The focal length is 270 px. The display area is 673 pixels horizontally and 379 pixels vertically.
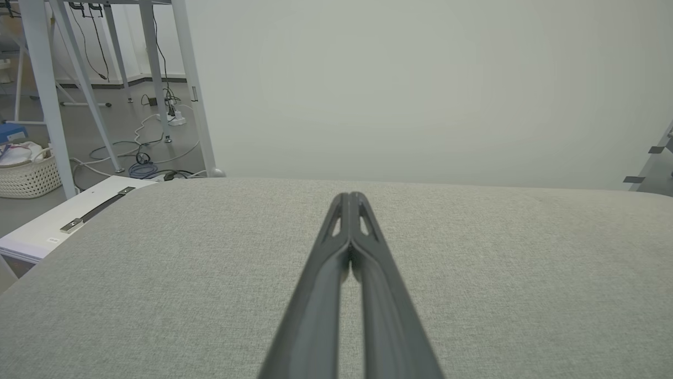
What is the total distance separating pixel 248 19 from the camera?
1.748 feet

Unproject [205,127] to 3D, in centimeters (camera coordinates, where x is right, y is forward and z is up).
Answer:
(-32.7, 66.6, 15.4)

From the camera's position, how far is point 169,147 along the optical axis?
1.444m

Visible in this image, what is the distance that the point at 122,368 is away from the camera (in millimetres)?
203

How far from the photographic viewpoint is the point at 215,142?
68.7 cm

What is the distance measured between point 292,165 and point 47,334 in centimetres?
54.3

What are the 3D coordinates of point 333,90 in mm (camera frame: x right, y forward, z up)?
(-6, 602, 224)

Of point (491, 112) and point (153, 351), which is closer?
point (153, 351)

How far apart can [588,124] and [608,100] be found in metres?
0.063

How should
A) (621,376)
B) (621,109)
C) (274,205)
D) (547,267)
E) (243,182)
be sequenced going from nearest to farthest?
1. (621,376)
2. (547,267)
3. (274,205)
4. (243,182)
5. (621,109)

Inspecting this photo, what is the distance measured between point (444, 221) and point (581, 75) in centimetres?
53.5

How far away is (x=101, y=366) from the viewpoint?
203 mm

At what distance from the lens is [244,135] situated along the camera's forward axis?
0.672m

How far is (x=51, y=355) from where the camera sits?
0.208 meters

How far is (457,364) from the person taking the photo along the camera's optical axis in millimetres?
211

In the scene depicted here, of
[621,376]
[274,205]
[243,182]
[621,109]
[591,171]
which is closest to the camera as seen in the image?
[621,376]

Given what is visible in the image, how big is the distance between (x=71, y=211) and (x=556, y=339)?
973 mm

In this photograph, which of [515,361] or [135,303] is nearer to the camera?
[515,361]

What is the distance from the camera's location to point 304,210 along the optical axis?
14.69 inches

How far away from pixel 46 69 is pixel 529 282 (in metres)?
1.223

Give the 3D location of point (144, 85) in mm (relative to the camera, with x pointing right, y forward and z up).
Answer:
(-1838, 2522, 1001)

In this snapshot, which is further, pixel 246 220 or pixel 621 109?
pixel 621 109

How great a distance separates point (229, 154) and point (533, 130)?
761 mm
